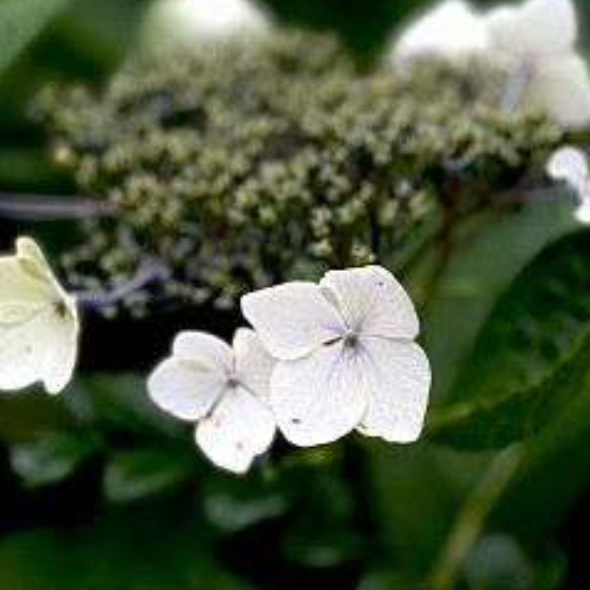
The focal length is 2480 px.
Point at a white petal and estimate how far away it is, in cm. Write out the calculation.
Position in the image: (440, 35)
Endpoints: (387, 50), (484, 21)
Span in pixels = sqrt((484 - 387)^2 + (50 - 21)^2) = 101 px
True span: about 1.8 cm
Distance = focal length * true span / span in pixels = 2480 * 1.8 / 101 = 44.2 cm
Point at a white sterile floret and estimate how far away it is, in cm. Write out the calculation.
Position in the image: (343, 355)
Endpoints: (281, 283), (412, 440)
Span in pixels = sqrt((412 - 281)^2 + (440 - 283)^2) = 204 px
True span: about 3.0 cm
Distance = focal length * true span / span in pixels = 2480 * 3.0 / 204 = 36.5 cm
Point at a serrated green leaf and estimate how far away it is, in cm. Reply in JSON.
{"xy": [6, 38], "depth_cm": 44.8}
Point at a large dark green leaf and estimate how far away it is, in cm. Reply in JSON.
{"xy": [544, 338], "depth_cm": 40.5}
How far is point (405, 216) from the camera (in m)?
0.39
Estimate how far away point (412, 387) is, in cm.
36.5
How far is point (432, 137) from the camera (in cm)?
39.6
